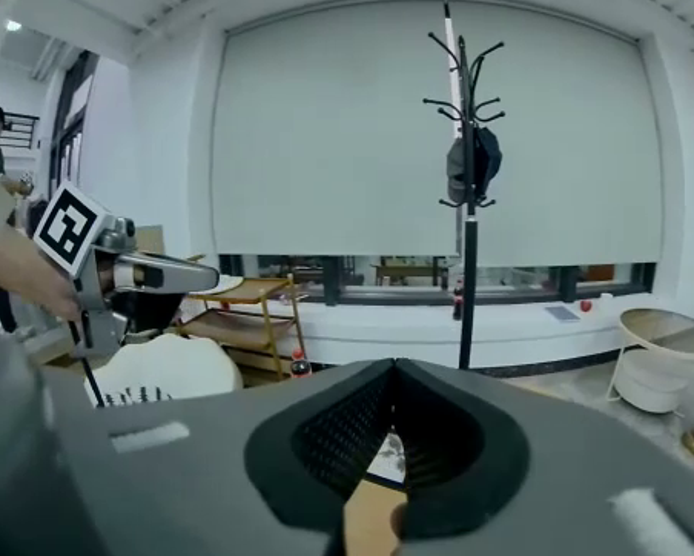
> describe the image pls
A wide-angle gripper view shows dark jaws in the foreground, a hand holding a device with a square black-and-white marker on the left, and a black coat stand in front of windows with lowered blinds.
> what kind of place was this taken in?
It's an indoor room with white walls and large windows.
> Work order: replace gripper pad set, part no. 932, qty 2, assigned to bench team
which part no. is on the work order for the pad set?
The part number is 932.
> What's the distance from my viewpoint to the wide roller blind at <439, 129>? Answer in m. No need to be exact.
I'd say 1.1 m.
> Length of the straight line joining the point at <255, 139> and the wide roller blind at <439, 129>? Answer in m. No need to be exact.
They're about 1.2 m apart.
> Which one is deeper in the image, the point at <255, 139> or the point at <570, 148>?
It would be the point at <255, 139>.
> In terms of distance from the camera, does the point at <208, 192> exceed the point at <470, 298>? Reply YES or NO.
YES.
